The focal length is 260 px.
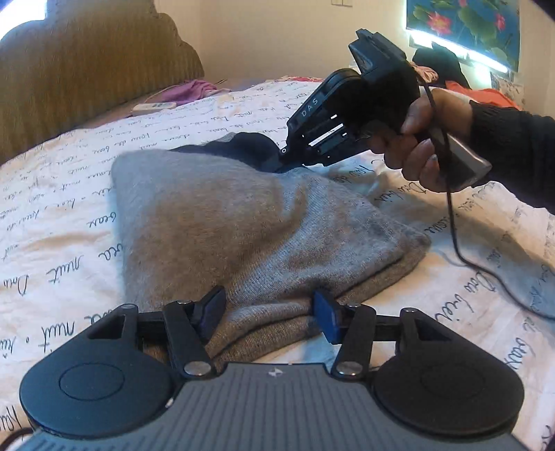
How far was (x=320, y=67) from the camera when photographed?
1.619 metres

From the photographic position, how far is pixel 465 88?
27.68 inches

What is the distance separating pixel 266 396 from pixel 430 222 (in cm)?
22.9

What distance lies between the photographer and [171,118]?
0.495 metres

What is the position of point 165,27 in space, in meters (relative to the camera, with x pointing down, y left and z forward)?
(-1.318, 0.689, 1.134)

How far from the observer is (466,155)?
0.526 feet

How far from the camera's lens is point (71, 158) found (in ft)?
1.184

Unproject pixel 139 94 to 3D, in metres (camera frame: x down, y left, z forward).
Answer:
(-0.777, 0.744, 1.141)

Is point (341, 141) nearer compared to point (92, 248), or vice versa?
point (92, 248)

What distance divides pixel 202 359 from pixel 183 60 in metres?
1.981

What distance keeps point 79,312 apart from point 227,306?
0.110 meters

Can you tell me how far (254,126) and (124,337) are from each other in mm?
440

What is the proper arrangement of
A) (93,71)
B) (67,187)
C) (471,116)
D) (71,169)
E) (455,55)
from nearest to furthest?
(471,116) < (67,187) < (71,169) < (455,55) < (93,71)

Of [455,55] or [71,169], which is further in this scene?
[455,55]

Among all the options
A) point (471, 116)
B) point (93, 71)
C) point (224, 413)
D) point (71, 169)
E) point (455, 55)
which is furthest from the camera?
point (93, 71)

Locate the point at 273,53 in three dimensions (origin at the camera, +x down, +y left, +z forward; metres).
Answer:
(-1.373, 0.000, 1.611)

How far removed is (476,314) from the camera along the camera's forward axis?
0.139 m

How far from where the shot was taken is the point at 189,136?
40.0 centimetres

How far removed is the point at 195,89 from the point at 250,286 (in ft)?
3.099

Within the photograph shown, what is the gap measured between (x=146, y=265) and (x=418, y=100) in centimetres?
24.6

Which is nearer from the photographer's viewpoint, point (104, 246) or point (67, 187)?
point (104, 246)

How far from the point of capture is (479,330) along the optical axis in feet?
0.418

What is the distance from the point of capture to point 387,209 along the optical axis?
0.230 metres
